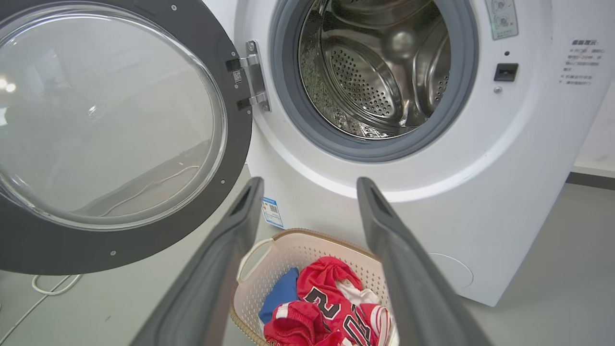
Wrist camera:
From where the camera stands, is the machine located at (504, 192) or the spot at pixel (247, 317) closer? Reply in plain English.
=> The nearer to the camera, of the machine located at (504, 192) and the spot at pixel (247, 317), is the machine located at (504, 192).
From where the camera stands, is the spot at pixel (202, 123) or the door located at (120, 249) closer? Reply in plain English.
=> The nearer to the camera, of the spot at pixel (202, 123) and the door located at (120, 249), is the door located at (120, 249).
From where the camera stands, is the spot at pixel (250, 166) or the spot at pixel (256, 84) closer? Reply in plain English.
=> The nearer to the camera, of the spot at pixel (250, 166) and the spot at pixel (256, 84), is the spot at pixel (256, 84).
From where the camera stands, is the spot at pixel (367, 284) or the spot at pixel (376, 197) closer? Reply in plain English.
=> The nearer to the camera, of the spot at pixel (367, 284) and the spot at pixel (376, 197), is the spot at pixel (376, 197).
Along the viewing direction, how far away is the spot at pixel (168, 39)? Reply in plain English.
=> The spot at pixel (168, 39) is at a depth of 15.1 inches.
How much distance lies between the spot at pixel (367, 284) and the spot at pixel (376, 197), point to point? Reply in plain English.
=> The 3D distance between the spot at pixel (367, 284) and the spot at pixel (376, 197) comes to 19.7 inches.
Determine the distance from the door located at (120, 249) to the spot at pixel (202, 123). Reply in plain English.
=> The distance from the door located at (120, 249) to the spot at pixel (202, 123) is 10.1 inches.
